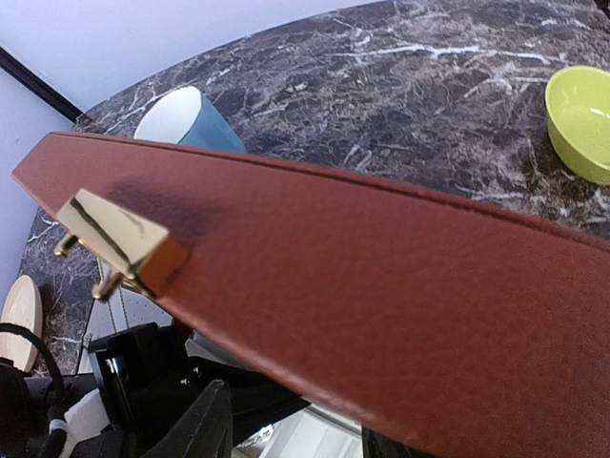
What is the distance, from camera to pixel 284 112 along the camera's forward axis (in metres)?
0.367

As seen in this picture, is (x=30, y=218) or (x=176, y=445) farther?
(x=30, y=218)

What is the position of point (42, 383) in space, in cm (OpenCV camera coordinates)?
(-16.0, 9.6, 14.6)

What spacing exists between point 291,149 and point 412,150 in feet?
0.414

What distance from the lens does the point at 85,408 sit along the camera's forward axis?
4.37 inches

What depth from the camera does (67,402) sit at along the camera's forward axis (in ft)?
0.427

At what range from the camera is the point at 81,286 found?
407 mm

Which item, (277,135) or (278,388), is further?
(277,135)

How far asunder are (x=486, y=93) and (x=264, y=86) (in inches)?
10.75

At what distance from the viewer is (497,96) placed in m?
0.267

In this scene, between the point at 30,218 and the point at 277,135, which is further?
the point at 30,218

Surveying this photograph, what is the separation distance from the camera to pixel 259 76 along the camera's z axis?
0.416 m

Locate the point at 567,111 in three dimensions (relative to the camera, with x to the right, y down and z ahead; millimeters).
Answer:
(248, -108, 213)

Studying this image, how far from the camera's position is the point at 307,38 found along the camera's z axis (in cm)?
41.3

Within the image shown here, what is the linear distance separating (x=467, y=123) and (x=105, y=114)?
68.5 cm

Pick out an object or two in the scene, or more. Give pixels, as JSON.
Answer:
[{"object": "green bowl", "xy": [581, 119]}, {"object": "gold clasp", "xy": [114, 243]}, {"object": "lid", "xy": [362, 277]}]

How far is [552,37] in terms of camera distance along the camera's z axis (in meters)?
0.262

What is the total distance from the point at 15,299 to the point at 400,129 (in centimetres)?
71.5
